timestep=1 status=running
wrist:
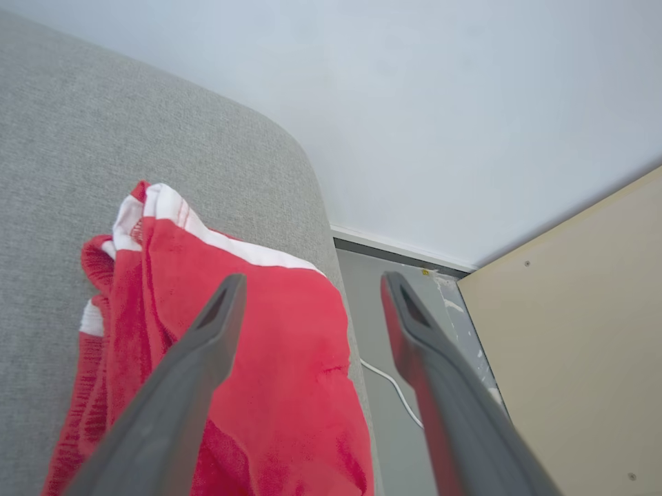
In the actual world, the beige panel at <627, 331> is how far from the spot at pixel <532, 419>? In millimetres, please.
Around 287 mm.

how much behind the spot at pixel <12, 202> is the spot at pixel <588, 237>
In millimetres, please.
It's 595 mm farther away.

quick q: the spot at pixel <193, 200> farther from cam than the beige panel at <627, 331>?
No.

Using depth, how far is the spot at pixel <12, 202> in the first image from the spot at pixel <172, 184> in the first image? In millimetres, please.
approx 86 mm

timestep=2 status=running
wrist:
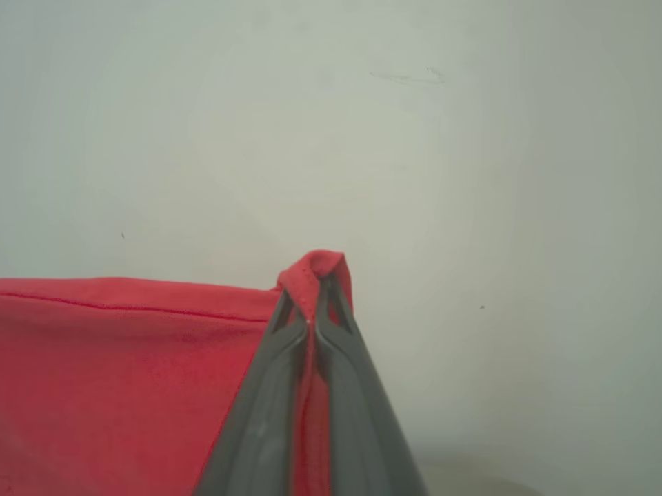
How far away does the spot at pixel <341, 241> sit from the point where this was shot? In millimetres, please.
Roughly 503 mm from the viewpoint.

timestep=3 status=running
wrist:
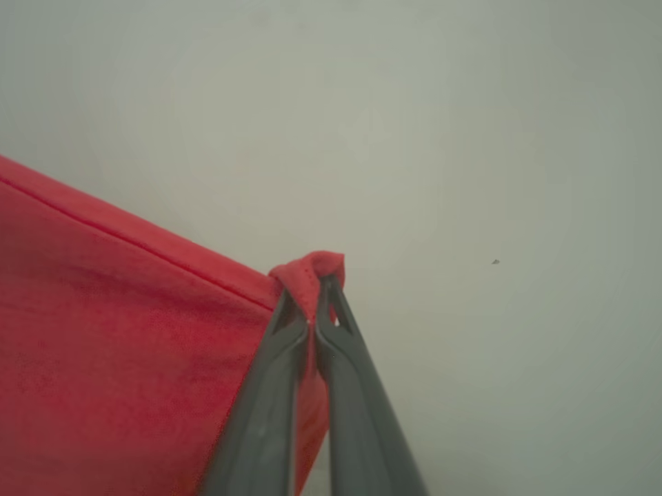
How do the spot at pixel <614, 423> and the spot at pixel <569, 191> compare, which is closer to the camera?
The spot at pixel <569, 191>, it seems.

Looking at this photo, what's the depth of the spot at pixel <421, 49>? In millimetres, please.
293 mm from the camera.

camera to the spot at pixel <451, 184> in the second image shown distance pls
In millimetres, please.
The camera is 466 mm from the spot at pixel <451, 184> in the second image shown.

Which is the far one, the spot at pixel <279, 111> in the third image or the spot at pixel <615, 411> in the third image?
The spot at pixel <615, 411> in the third image is farther.

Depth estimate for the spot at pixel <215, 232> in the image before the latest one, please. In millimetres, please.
Estimated at 524 mm.

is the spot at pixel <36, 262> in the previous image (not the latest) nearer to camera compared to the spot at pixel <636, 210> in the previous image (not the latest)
No.

